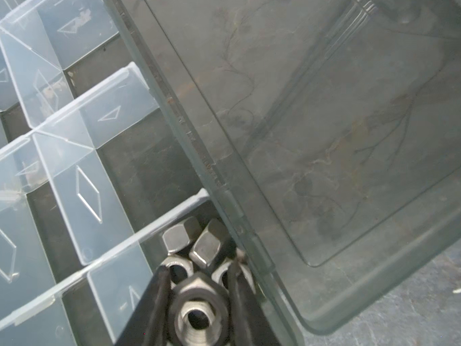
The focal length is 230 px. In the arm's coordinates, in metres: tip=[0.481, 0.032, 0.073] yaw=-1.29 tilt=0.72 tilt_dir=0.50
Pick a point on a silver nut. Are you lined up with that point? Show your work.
Silver nut: at (179, 237)
Spot straight below the gripper: (194, 278)
Gap right in the image ≈ -0.015 m
Gap up in the image ≈ 0.012 m
Image right, in the arm's axes = (cos(yaw), sin(yaw)) = (cos(-1.29), sin(-1.29)) = (0.277, -0.961)
Image up, in the arm's axes = (-sin(yaw), cos(yaw)) = (0.961, 0.277)
Move = gap right * image right + gap up * image up = -0.015 * (0.277, -0.961) + 0.012 * (0.961, 0.277) = (0.007, 0.018) m
Target = tip + move = (0.481, 0.032) + (0.007, 0.018) = (0.488, 0.050) m
Distance to move = sqrt(0.007^2 + 0.018^2) = 0.019 m
Lined up (within 0.02 m)? 0.019 < 0.02, so yes
